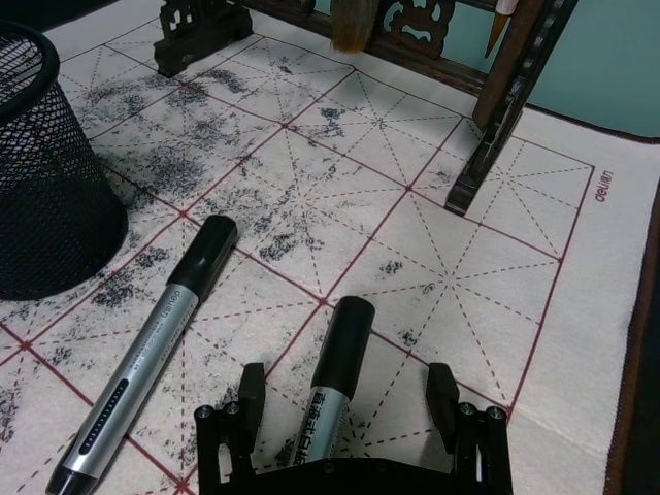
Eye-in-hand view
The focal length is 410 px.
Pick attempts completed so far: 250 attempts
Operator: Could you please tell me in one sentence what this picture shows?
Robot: A robot gripper is positioned over a white cloth with a red grid, where two markers lie near a black mesh holder and a dark brush stand.
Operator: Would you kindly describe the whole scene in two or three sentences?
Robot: A white calligraphy practice cloth with red grid lines and dashed guides covers the surface, and it is smudged with dark specks in places. Two silver and black markers lie on it, one of them between the jaws of a black gripper. A black mesh container stands on the left, and a dark carved stand with hanging brushes is at the back.
Operator: Tell me: point (19, 241) or point (69, 299), which is nearer the camera?
Robot: Point (19, 241).
Operator: What distance is point (633, 434) from the camera at?
Robot: 6.7 in.
Operator: The marker at (339, 334) and point (549, 128): which of them is farther from the lens?
Robot: Point (549, 128).
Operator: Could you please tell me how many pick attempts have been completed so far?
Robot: So far, 250 pick attempts have been completed.
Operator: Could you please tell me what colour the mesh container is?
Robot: The mesh container is black.
Operator: Tell me: point (563, 390) or point (78, 25), which is nearer the camera?
Robot: Point (563, 390).
